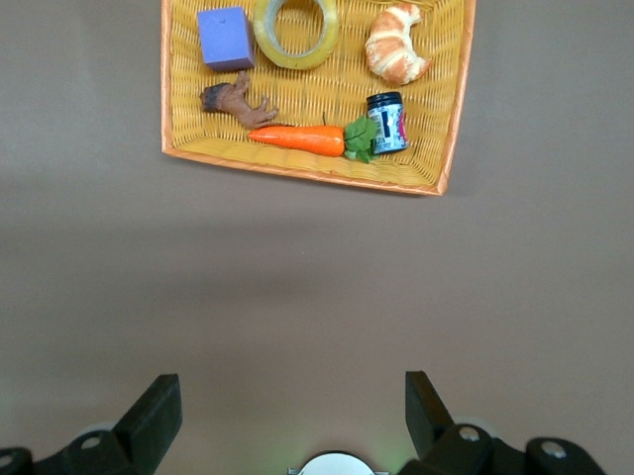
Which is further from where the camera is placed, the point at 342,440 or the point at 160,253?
the point at 342,440

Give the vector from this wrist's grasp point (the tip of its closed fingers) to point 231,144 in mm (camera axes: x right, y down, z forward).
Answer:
(-111, -190, 365)

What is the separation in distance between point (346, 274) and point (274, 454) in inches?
13.62

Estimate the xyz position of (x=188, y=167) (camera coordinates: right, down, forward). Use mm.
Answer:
(-198, -108, 578)

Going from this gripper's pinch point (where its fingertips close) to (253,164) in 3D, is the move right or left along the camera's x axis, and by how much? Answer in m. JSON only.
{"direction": "left", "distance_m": 0.075}

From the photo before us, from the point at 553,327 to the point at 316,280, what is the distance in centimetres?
37.7

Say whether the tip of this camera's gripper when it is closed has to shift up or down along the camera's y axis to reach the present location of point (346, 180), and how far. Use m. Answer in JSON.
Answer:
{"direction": "up", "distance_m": 0.138}

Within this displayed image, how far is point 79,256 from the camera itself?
609mm

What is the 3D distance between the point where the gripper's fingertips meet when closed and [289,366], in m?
0.486

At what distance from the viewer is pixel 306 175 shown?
504 millimetres

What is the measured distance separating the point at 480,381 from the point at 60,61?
0.812m

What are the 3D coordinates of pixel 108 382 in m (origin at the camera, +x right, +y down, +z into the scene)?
(-0.359, 0.245, 0.647)

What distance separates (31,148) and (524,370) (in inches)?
33.42

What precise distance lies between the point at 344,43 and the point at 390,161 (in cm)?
18.0

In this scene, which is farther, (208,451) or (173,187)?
(208,451)

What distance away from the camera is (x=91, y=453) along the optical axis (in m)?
0.099

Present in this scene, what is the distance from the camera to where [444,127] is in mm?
502

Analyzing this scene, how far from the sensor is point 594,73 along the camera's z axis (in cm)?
52.3

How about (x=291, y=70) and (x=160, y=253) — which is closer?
(x=291, y=70)

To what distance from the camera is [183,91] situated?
0.530 meters

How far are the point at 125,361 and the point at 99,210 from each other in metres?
0.255

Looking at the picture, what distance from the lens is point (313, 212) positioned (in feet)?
1.901

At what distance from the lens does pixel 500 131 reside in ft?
1.791

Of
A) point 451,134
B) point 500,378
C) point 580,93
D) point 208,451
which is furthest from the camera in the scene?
point 208,451

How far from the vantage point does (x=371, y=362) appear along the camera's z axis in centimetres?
61.7

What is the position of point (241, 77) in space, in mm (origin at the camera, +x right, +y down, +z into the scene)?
(-110, -226, 535)

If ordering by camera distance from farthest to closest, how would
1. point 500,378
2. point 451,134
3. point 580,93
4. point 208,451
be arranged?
point 208,451
point 500,378
point 580,93
point 451,134
